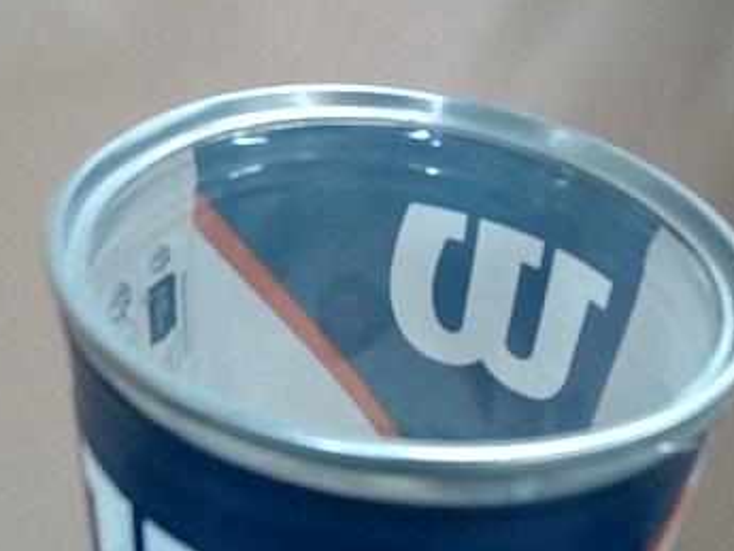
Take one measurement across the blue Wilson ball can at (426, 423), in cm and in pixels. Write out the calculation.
Real size ≈ 6.9 cm
Opposite edges: (79, 423), (715, 423)
Size in the image = 715 − 79 = 636 px
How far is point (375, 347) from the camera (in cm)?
14.7
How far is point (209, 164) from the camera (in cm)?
12.7
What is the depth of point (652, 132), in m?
0.499
